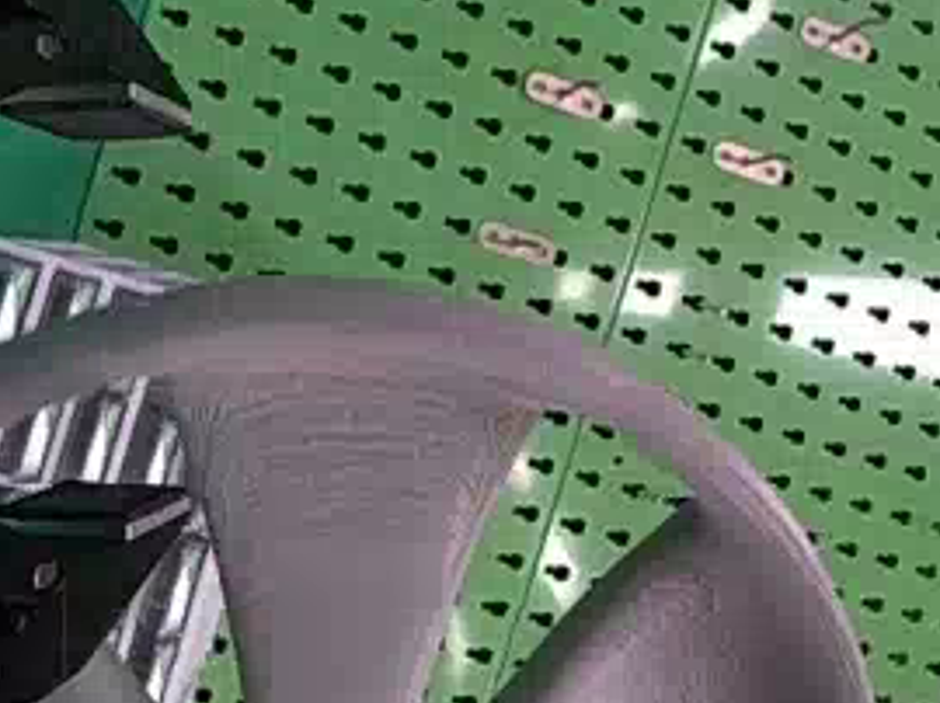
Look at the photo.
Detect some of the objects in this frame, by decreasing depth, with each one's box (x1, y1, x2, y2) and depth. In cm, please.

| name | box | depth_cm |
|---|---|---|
| metal pegboard hook | [682, 296, 752, 327] | 75.8 |
| metal pegboard hook | [714, 143, 794, 188] | 74.2 |
| metal pegboard hook | [477, 223, 561, 268] | 71.3 |

